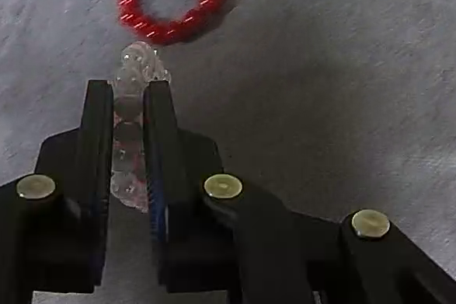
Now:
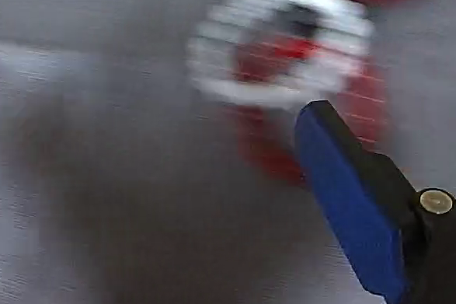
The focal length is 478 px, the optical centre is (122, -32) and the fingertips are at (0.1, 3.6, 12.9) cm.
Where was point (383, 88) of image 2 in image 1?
out of view
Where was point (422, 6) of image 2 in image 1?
out of view
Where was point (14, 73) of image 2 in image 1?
out of view
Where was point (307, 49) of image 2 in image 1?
out of view
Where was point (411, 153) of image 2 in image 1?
[252, 14]
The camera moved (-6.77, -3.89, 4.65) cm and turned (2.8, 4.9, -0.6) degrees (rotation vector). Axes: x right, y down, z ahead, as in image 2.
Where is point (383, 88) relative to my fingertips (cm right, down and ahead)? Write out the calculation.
Same point in image 1: out of view, so can't triangulate
Depth by eye ~ 16.8 cm
Right of the camera ~ 10.6 cm
Down from the camera ~ 4.9 cm
From the fingertips = (right, down, depth) - fingertips = (10.6, 4.9, 16.8) - (0.1, 3.6, 12.9) = (10.5, 1.3, 3.9) cm
Between the fingers? no
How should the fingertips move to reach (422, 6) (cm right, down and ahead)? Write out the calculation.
Same point in image 1: out of view, so can't triangulate
Depth by eye ~ 18.2 cm
Right of the camera ~ 13.4 cm
Down from the camera ~ 1.7 cm
From the fingertips = (right, down, depth) - fingertips = (13.4, 1.7, 18.2) - (0.1, 3.6, 12.9) = (13.3, -1.9, 5.3) cm
Between the fingers? no
